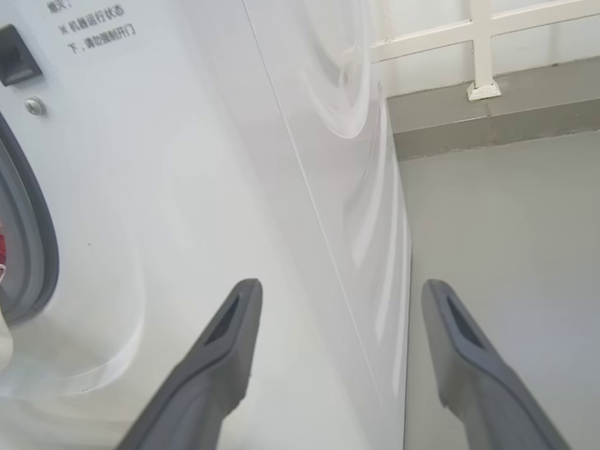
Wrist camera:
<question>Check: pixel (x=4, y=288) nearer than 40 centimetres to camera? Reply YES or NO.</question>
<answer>YES.</answer>
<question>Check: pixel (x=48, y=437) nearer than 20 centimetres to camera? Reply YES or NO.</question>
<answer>NO.</answer>
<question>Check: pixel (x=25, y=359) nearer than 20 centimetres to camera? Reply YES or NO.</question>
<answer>NO.</answer>
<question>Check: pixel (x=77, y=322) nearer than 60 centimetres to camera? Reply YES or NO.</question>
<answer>YES.</answer>
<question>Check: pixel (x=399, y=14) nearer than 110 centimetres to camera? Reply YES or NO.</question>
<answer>YES.</answer>
